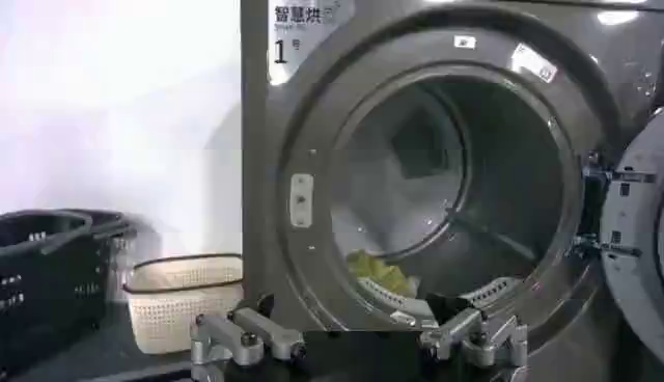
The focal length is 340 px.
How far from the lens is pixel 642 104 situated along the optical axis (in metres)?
0.22

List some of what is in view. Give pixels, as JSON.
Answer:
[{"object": "dryer", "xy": [302, 157]}, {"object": "clothes", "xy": [379, 273]}]
